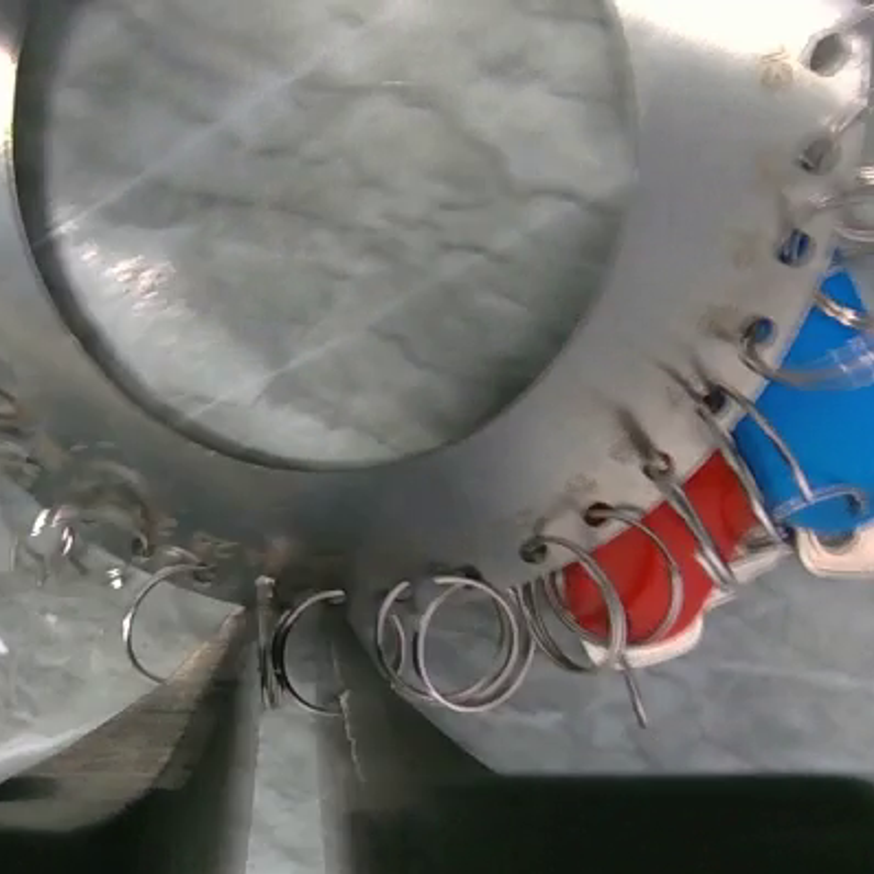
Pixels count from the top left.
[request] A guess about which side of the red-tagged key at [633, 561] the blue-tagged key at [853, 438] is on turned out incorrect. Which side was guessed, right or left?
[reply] Left.
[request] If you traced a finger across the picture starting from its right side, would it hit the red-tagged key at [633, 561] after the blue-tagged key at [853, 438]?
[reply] Yes.
